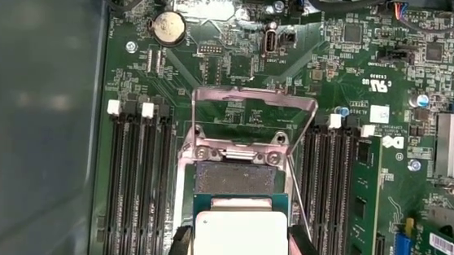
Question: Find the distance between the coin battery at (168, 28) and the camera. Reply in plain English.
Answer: The z-distance from the camera to the coin battery at (168, 28) is 20.7 centimeters.

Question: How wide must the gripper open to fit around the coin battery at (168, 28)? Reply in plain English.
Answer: The breadth of the coin battery at (168, 28) is about 2.3 centimeters.

